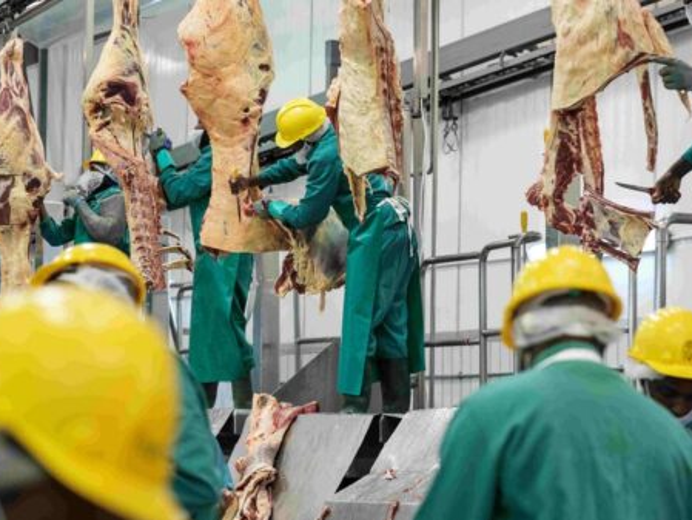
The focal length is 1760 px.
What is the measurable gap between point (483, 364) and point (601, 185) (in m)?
2.68

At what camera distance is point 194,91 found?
1035 cm

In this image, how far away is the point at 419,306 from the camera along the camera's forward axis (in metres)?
9.49

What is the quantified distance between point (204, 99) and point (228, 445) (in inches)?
79.7

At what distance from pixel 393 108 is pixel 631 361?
13.5 feet

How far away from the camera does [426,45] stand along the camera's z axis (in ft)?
33.6

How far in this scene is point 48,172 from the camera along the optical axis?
38.3 ft

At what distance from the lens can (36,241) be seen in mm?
11923

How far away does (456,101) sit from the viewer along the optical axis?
1581cm

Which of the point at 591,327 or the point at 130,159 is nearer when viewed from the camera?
the point at 591,327

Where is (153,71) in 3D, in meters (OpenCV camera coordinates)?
(-1.95, -1.91, 17.88)

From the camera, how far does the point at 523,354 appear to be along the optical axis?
13.0 ft

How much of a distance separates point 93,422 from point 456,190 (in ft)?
46.2

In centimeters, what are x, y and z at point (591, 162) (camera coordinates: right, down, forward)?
(112, -44, 806)

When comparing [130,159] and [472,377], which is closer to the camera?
[130,159]

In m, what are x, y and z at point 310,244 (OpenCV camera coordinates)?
(-0.20, -0.09, 10.00)

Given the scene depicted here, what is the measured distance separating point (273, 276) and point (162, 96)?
6.50m

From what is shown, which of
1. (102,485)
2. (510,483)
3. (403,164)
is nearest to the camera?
(102,485)

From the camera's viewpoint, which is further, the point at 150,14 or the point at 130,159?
the point at 150,14

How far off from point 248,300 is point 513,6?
4339 millimetres

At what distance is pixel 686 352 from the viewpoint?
5.68 metres

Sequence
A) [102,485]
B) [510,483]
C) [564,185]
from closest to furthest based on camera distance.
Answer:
[102,485]
[510,483]
[564,185]

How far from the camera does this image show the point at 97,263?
4.65 m
